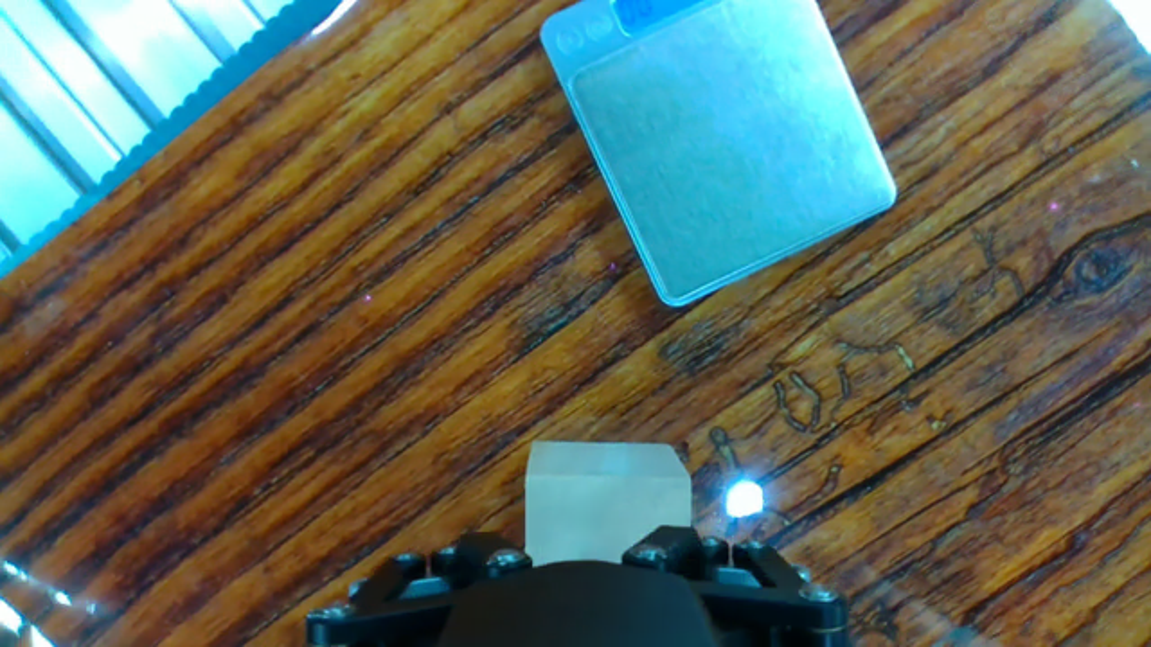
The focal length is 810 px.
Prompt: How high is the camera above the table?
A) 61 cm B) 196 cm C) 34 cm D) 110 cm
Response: C

